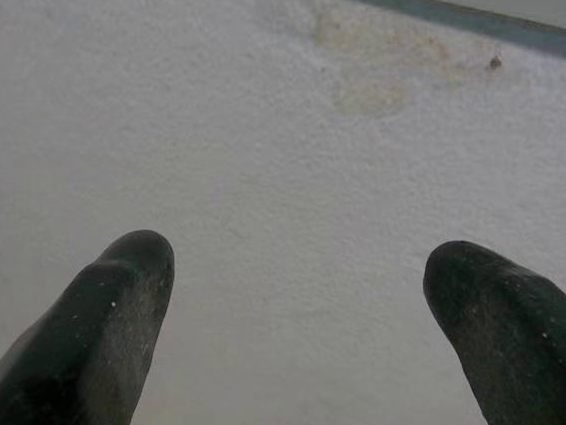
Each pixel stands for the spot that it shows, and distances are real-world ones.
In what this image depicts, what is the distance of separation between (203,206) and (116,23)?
0.10 m

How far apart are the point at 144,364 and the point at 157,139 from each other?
0.15m

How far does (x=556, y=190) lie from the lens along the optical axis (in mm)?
206

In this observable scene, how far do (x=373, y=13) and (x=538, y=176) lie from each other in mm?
115

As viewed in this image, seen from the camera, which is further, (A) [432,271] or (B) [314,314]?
(B) [314,314]

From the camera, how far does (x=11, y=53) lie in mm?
195

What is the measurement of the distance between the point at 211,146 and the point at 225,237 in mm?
58

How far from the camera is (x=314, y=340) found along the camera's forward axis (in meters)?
0.28

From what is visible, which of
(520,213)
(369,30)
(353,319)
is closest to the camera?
(369,30)

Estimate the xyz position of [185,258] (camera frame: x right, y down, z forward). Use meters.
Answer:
(-0.061, 0.029, 0.254)

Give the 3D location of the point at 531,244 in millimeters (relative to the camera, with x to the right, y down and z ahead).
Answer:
(137, 18, 224)

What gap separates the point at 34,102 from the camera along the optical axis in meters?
0.21

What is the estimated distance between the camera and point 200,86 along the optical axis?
0.20 m

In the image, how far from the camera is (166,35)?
184 millimetres

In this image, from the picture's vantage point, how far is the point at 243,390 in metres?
0.32

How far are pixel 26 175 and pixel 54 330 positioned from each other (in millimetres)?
213

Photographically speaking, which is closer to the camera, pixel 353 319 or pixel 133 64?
pixel 133 64

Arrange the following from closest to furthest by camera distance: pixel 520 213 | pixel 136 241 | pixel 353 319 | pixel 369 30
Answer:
pixel 136 241
pixel 369 30
pixel 520 213
pixel 353 319

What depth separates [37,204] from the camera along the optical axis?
0.24 meters

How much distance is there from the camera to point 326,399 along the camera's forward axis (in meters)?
0.32

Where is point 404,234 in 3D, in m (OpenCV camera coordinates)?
(0.068, 0.012, 0.229)

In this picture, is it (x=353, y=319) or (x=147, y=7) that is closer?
(x=147, y=7)

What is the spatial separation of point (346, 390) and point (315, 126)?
21.2 cm
